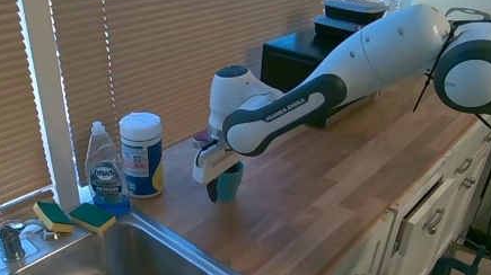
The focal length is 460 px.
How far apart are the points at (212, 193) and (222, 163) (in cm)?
8.9
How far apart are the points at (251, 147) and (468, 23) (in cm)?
40.5
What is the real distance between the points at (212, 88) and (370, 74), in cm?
32.9
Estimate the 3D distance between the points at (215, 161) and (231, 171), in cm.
13.0
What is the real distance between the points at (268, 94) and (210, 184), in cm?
27.4
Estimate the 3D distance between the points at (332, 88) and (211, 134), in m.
0.328
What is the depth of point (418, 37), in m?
0.692
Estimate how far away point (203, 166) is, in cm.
101.7
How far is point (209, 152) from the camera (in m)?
1.023
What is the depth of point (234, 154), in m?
1.089
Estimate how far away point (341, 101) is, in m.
0.782
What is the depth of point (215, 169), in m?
1.053
